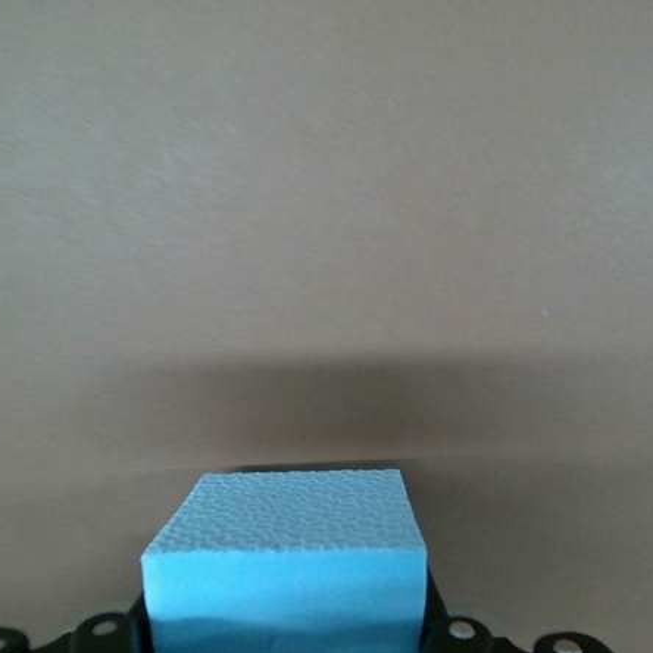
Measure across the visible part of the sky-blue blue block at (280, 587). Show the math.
Physical size ≈ 6.0 cm
Edge pixels: (144, 587), (425, 587)
Size in pixels = 425 - 144 = 281 px
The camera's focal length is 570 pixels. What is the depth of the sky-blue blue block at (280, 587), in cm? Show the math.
Distance = focal length · physical size / size in pixels = 570 · 6.0 / 281 = 12.2 cm
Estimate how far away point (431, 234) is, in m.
0.190
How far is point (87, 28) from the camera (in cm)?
17.1
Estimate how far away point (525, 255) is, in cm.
18.8
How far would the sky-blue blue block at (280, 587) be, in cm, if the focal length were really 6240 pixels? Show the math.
Distance = focal length · physical size / size in pixels = 6240 · 6.0 / 281 = 133.2 cm
